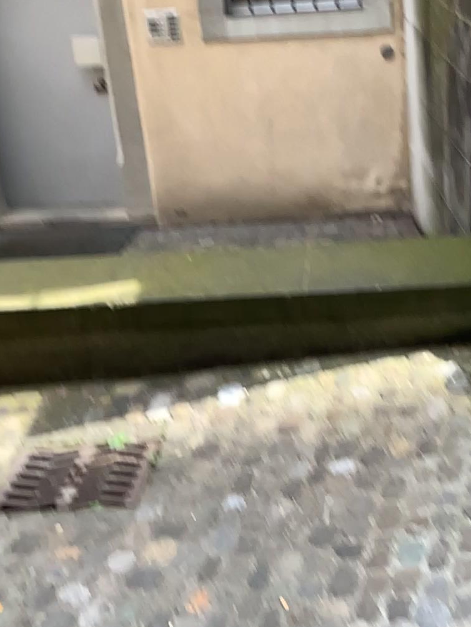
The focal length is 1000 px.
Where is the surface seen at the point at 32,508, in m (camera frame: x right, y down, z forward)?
(-0.65, 0.62, 3.33)

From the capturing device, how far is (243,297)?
390cm

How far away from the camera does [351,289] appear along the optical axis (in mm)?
3845

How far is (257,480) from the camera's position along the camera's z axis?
3256mm

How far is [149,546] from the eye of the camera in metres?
3.06

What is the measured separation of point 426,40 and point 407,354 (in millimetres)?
1288

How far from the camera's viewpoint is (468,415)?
335cm

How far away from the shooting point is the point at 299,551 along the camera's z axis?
292cm

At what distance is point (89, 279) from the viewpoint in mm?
3994

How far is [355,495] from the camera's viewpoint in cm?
310

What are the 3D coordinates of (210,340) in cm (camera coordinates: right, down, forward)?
(-10, 10, 394)

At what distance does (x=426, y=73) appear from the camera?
402 centimetres

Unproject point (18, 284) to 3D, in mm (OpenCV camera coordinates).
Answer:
(-854, -118, 4024)
